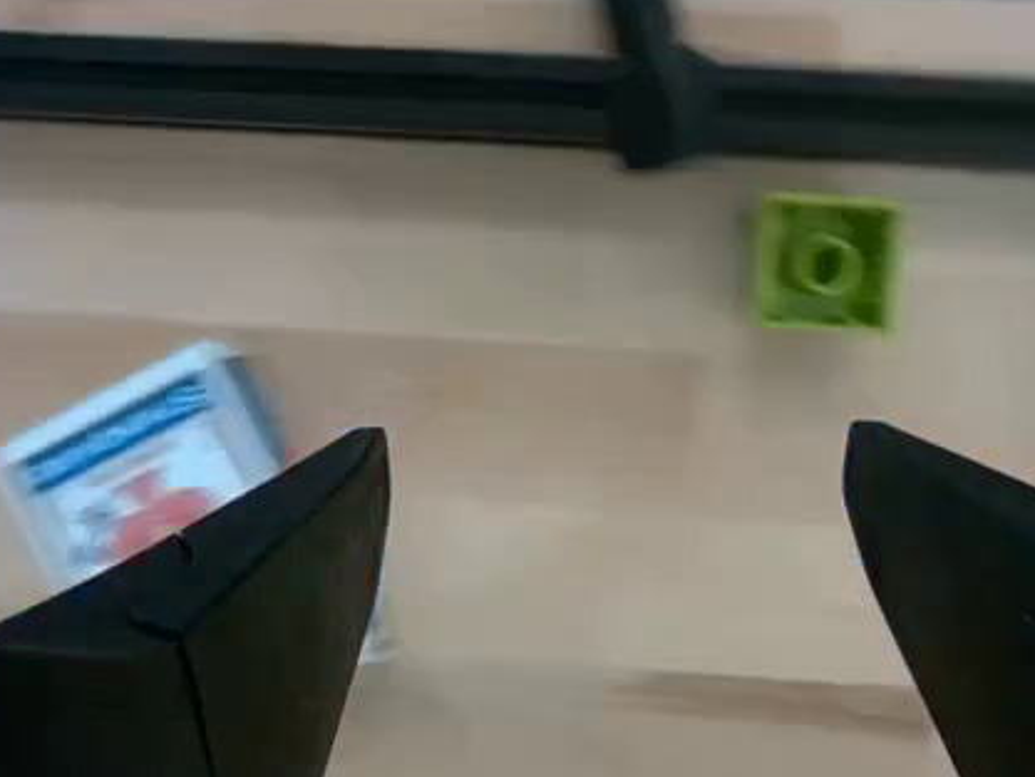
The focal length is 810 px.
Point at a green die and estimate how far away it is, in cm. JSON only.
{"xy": [825, 237], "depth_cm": 19.4}
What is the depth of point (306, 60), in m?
0.209
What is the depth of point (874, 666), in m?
0.219
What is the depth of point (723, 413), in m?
0.218
